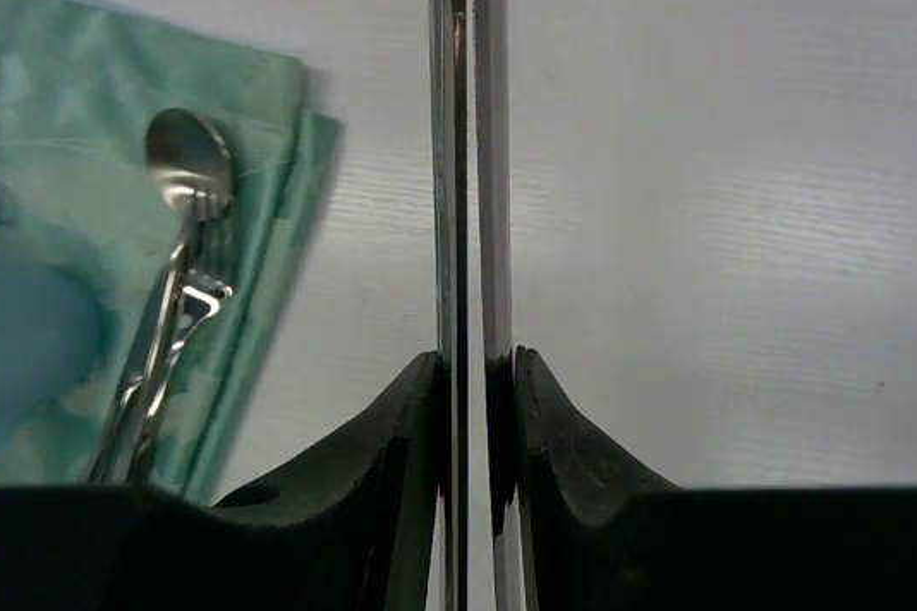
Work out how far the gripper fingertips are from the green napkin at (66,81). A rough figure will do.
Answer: About 29 cm.
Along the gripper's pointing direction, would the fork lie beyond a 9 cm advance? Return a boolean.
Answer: True
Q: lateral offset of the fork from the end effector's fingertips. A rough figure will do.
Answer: 13 cm left.
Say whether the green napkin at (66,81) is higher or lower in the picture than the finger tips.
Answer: Higher.
